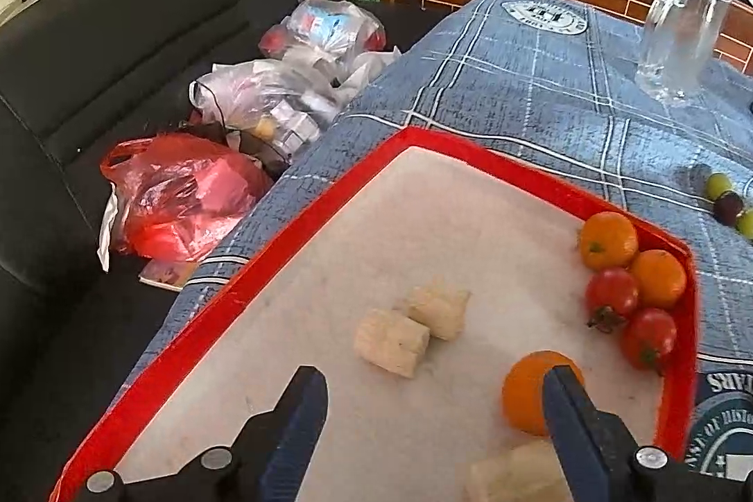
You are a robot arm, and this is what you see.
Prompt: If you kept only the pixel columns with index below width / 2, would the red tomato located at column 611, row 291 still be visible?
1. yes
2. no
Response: 2

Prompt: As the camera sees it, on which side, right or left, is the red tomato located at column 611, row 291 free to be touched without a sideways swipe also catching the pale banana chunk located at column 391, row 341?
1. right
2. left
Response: 1

